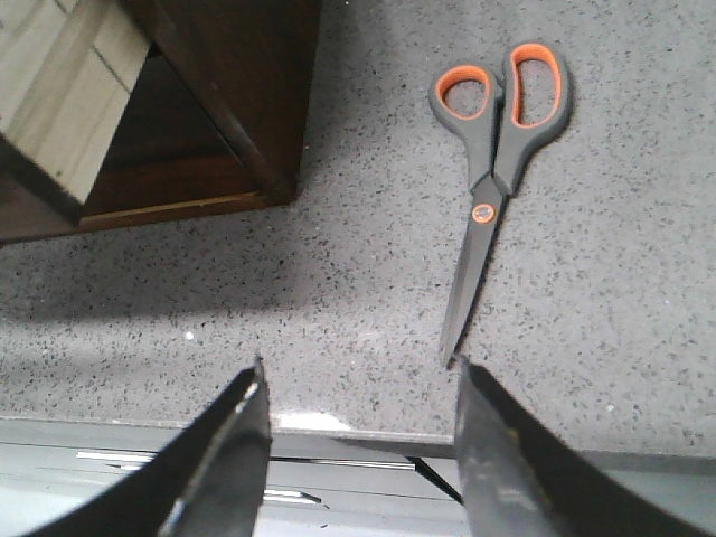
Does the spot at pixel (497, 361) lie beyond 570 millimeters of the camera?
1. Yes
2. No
2. No

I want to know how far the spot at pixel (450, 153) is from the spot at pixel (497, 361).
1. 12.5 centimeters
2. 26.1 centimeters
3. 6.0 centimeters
1. 12.5 centimeters

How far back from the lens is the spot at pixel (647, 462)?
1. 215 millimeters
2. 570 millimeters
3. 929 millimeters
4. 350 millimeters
1. 215 millimeters

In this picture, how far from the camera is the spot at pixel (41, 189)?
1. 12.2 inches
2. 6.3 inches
2. 6.3 inches

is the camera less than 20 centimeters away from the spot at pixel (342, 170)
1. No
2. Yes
1. No

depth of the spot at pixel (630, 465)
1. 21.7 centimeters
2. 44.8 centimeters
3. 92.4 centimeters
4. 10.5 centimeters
1. 21.7 centimeters

